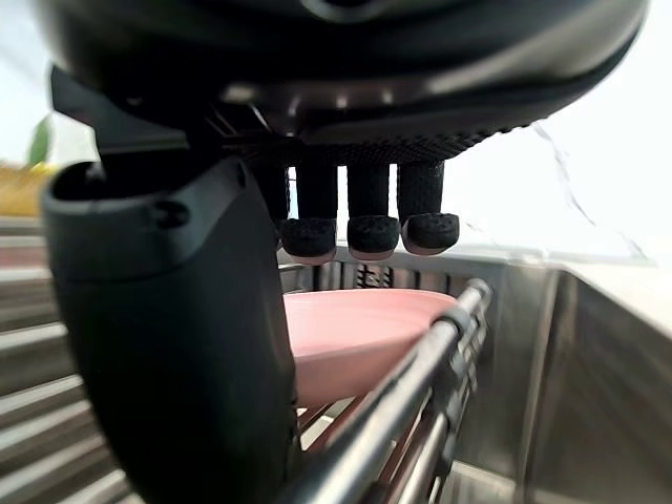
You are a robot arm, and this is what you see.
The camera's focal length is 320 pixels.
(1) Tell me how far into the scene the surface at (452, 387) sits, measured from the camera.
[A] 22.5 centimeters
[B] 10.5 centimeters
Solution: [B]
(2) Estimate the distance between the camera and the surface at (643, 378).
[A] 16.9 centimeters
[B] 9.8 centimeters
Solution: [A]
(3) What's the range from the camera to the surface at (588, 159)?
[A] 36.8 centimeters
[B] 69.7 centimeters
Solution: [A]
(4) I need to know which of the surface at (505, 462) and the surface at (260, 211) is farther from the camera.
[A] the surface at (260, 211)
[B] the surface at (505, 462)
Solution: [B]
